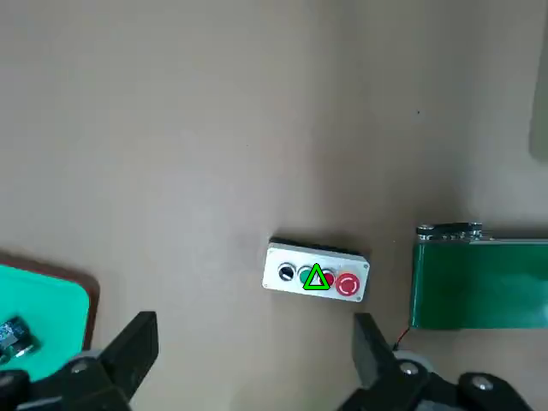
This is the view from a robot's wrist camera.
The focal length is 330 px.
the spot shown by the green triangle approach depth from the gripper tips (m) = 0.378
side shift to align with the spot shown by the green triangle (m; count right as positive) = 0.069
